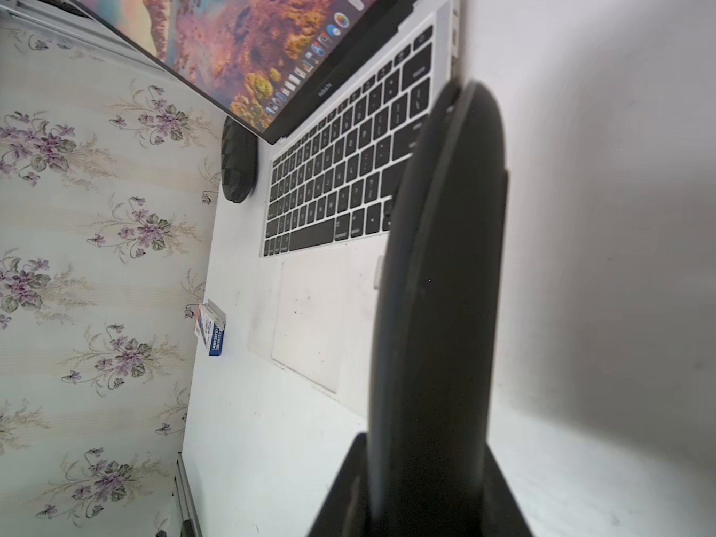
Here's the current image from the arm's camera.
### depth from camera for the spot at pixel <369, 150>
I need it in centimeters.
22.9 centimeters

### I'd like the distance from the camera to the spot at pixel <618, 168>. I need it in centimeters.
9.9 centimeters

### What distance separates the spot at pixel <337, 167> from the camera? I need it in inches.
10.6 inches

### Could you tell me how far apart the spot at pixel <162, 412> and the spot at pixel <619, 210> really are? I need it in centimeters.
90.1 centimeters

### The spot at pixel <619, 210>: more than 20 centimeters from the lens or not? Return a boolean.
False

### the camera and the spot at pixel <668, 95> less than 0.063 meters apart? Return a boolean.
False

